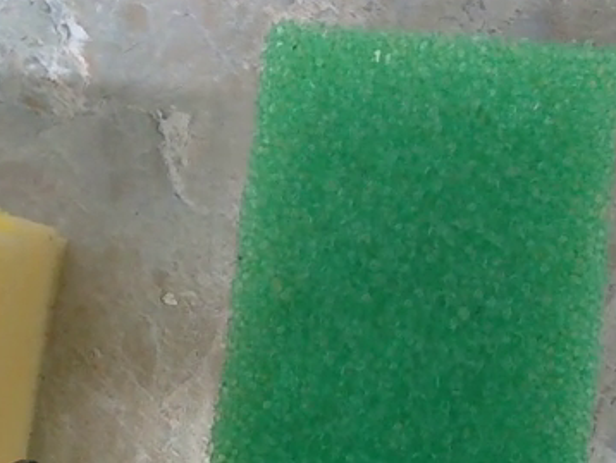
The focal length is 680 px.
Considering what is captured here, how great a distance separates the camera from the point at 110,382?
0.169 m

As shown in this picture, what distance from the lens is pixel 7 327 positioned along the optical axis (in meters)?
0.142

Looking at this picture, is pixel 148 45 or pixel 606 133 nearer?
pixel 606 133

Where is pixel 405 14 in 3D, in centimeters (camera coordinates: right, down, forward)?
(2.5, -5.5, 16.9)

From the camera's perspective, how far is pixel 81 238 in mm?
176

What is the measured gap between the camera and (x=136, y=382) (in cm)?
16.8

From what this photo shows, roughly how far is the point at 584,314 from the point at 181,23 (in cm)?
12.4

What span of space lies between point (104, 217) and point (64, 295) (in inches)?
0.86

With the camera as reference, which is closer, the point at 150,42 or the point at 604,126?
the point at 604,126

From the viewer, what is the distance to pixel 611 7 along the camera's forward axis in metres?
0.161

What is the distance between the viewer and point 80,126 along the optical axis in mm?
180

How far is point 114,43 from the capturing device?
0.181 metres

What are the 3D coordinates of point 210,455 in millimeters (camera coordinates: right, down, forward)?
(-23, 54, 163)

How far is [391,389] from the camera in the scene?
12.0 centimetres

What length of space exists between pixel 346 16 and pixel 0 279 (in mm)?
101

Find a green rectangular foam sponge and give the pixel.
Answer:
(417, 336)
